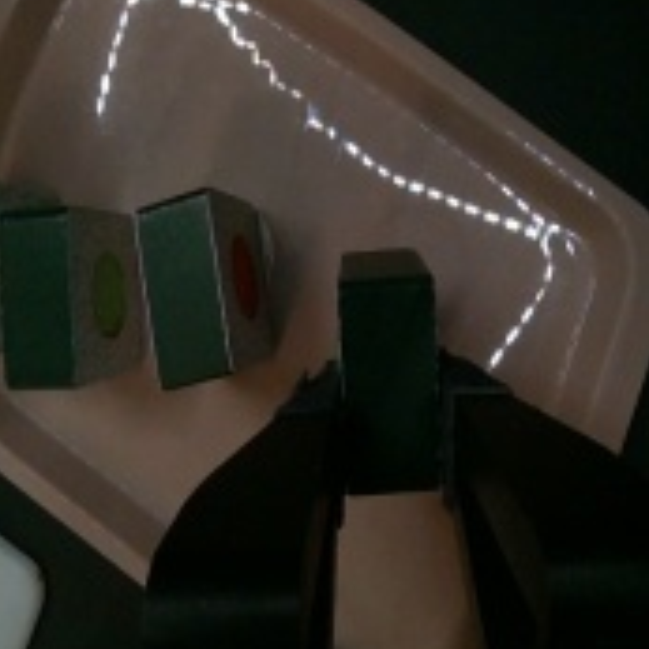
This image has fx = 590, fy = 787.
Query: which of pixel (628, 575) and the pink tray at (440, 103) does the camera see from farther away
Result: pink tray at (440, 103)
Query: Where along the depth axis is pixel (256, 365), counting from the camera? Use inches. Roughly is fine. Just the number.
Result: 7
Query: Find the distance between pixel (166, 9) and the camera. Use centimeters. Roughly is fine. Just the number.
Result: 19
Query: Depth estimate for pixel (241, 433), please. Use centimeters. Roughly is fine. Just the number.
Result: 19
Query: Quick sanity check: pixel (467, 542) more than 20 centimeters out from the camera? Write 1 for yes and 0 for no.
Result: 0
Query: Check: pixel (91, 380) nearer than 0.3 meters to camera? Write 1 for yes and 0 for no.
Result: 1
